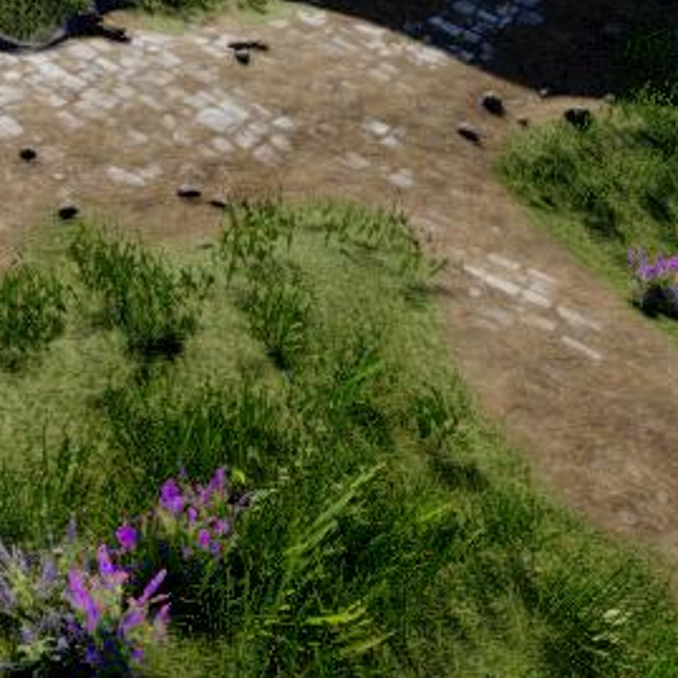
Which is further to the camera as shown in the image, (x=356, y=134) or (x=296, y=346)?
(x=356, y=134)

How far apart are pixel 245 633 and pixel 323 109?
7645mm

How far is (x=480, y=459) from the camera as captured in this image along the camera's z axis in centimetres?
550

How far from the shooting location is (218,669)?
11.6 feet

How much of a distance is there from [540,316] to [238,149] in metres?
3.77

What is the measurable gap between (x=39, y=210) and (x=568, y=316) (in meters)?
4.87

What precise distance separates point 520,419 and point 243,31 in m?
7.61

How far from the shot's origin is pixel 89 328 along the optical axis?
576 cm

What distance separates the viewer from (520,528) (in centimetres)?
508

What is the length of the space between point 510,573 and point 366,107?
273 inches

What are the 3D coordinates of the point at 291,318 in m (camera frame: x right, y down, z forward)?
(-0.38, -0.15, 5.76)

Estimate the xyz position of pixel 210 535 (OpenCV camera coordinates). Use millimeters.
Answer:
(-660, 966, 3977)

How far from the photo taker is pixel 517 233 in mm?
9101

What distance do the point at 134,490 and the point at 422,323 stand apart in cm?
291

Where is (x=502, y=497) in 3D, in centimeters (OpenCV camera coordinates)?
(97, 98, 528)

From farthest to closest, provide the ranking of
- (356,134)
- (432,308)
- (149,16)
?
1. (149,16)
2. (356,134)
3. (432,308)

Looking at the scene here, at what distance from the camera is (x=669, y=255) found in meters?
9.28

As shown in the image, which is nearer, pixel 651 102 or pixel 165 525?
pixel 165 525

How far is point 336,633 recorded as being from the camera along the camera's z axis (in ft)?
13.6

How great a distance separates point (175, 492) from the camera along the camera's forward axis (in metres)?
4.04

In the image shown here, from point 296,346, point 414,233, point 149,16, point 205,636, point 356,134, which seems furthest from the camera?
point 149,16

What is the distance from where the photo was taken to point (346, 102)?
10214mm
